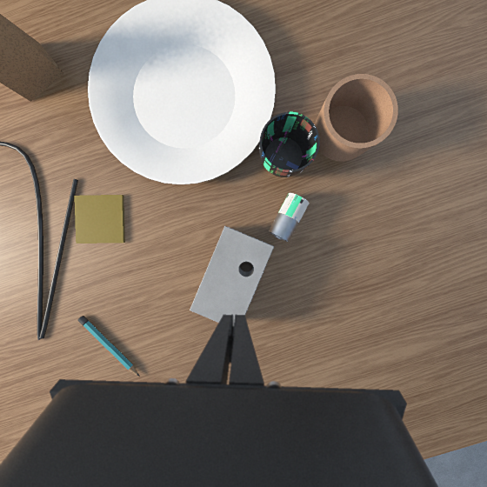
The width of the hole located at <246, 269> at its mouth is 1.6 cm.
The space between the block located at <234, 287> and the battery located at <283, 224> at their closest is 1.1 cm.
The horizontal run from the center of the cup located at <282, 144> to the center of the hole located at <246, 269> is 13.5 cm.
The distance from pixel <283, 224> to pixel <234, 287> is 8.6 cm.
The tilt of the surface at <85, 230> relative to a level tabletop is 0 deg.
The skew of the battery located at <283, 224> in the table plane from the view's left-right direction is 62 deg.
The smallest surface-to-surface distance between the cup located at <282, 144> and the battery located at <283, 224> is 1.7 cm.
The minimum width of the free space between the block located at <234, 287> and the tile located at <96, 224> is 10.8 cm.
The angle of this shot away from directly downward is 2 deg.
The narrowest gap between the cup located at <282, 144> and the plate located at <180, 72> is 0.3 cm.
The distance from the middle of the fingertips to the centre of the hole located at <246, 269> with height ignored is 1.5 cm.
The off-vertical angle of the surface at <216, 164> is 73 deg.
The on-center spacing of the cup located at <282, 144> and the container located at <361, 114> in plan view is 7.5 cm.
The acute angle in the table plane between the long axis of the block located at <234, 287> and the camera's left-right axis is 67 deg.
